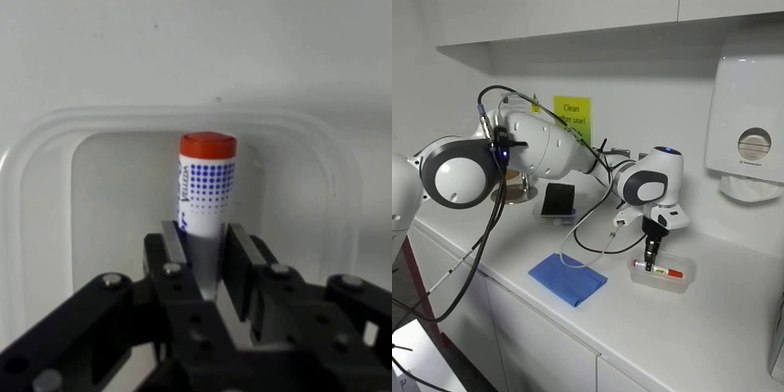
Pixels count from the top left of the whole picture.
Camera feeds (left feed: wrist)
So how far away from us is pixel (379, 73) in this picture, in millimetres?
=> 191
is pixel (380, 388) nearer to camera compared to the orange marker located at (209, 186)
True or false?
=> True
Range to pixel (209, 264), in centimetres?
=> 16.8
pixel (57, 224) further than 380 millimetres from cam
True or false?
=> False
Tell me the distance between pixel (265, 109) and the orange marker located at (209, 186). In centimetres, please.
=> 5.2
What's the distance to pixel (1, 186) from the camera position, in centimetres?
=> 18.6
